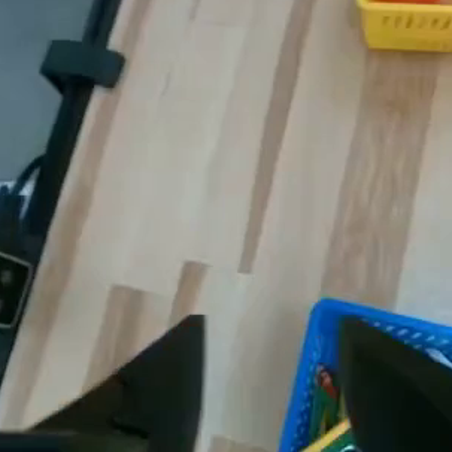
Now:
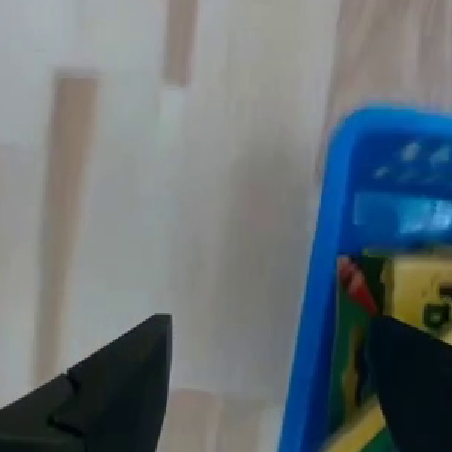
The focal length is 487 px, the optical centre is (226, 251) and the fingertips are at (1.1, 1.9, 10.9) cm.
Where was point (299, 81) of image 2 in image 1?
[306, 279]
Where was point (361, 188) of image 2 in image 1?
[324, 335]
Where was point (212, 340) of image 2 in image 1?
[247, 412]
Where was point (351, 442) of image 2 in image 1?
[317, 446]
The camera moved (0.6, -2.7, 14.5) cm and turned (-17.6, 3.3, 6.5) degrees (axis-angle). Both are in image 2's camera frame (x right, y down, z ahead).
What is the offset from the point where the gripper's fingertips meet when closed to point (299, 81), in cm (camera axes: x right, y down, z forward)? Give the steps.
Same point in image 1: (306, 279)
Lens distortion: small
With the camera's turn undone = (306, 279) rotated by (17.6, -3.3, -6.5) degrees = (273, 119)
Disparity in y = 119 - 81 = 38 px
Pixels from centre = 119 - 251 = -132 px
Depth = (focal length × move down - pixels from centre × move ahead) / disparity = (487 × (-2.7) - (-132) × 14.5) / 38 = (-1314.9 - (-1914)) / 38 = 599.1 / 38 = 15.8 cm
Right of the camera = (x - centre x) × depth / focal length = (299 - 226) × 15.8 / 487 = 2.4 cm
Down from the camera = (y - centre y) × depth / focal length = (81 - 251) × 15.8 / 487 = -5.5 cm
Offset = (right, down, depth) - fingertips = (2.4, -5.5, 15.8) - (1.1, 1.9, 10.9) = (1.3, -7.4, 4.9) cm
If I closed now, would that point be between the fingertips? no
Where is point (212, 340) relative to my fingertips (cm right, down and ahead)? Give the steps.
Same point in image 1: (247, 412)
Lens distortion: small
With the camera's turn undone = (247, 412) rotated by (17.6, -3.3, -6.5) degrees = (227, 255)
Disparity in y = 255 - 340 = -85 px
Pixels from centre = 255 - 251 = 4 px
Depth = (focal length × move down - pixels from centre × move ahead) / disparity = (487 × (-2.7) - 4 × 14.5) / (-85) = (-1314.9 - 58) / (-85) = -1372.9 / (-85) = 16.2 cm
Right of the camera = (x - centre x) × depth / focal length = (212 - 226) × 16.2 / 487 = -0.5 cm
Down from the camera = (y - centre y) × depth / focal length = (340 - 251) × 16.2 / 487 = 3.0 cm
Offset = (right, down, depth) - fingertips = (-0.5, 3.0, 16.2) - (1.1, 1.9, 10.9) = (-1.6, 1.1, 5.3) cm
If I closed now, would that point be between the fingertips? no
